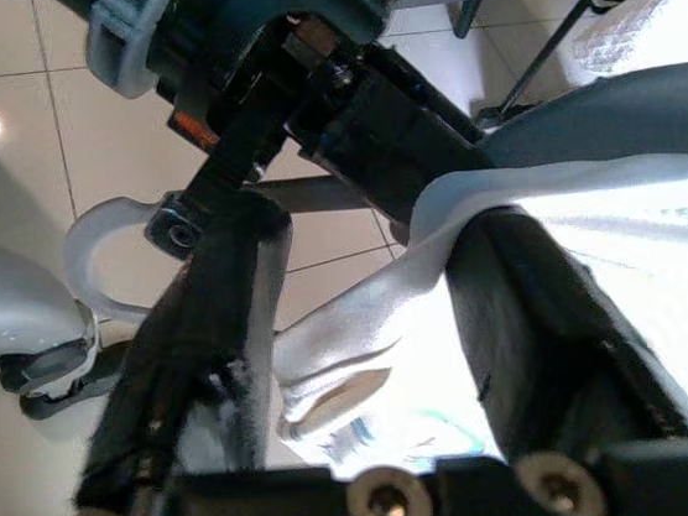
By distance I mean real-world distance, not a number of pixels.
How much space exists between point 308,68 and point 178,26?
1.10 inches

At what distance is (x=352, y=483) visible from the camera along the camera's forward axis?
0.062 meters

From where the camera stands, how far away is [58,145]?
2.803 ft

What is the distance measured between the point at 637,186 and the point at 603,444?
0.155 ft

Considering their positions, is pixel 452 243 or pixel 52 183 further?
pixel 52 183

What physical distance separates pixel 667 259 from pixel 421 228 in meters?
0.052

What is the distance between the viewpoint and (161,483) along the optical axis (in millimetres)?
61

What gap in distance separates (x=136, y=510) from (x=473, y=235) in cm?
6.4

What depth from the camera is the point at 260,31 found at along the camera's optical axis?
100mm

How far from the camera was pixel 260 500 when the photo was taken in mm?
61

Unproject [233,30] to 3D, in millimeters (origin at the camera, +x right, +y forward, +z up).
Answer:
(-23, 98, 46)

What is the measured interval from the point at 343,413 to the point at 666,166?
0.304ft

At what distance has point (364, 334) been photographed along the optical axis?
0.352 feet

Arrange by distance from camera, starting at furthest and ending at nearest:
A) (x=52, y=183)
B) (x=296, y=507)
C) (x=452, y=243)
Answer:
1. (x=52, y=183)
2. (x=452, y=243)
3. (x=296, y=507)

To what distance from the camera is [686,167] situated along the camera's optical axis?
92 millimetres

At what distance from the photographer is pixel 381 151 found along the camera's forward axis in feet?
0.390

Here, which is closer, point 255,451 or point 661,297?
point 255,451

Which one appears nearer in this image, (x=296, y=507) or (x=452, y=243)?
(x=296, y=507)

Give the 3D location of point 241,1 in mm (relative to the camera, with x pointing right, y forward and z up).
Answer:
(-20, 94, 50)

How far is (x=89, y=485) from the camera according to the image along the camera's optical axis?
0.204 ft

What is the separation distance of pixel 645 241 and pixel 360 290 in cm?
5.8

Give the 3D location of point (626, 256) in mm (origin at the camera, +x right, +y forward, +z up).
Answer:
(57, 102, 0)

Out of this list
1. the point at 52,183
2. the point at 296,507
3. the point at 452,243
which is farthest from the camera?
the point at 52,183
